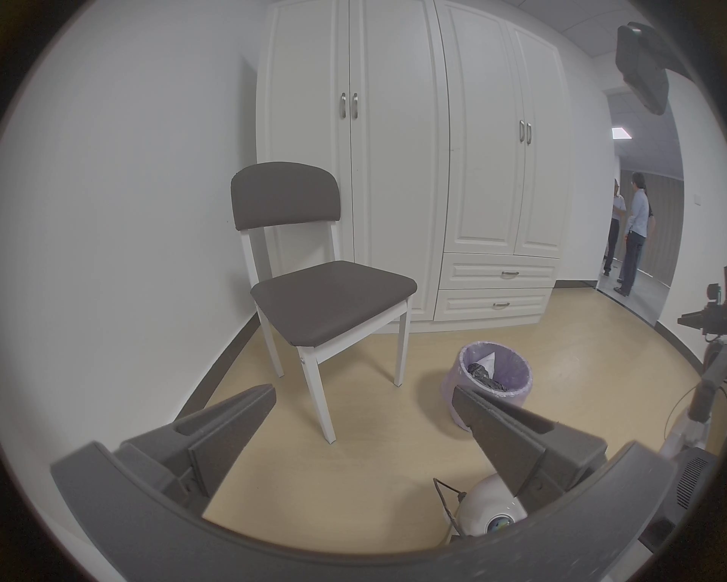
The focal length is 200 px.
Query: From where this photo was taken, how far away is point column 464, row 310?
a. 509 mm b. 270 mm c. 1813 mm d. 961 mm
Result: d.
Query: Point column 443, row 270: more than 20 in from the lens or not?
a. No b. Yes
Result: b.
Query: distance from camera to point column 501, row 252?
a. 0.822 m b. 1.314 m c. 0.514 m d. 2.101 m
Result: a.
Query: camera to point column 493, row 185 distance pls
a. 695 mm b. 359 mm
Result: a.
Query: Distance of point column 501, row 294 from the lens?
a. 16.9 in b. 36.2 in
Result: b.
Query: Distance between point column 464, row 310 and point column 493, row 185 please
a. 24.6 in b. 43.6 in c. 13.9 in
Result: a.
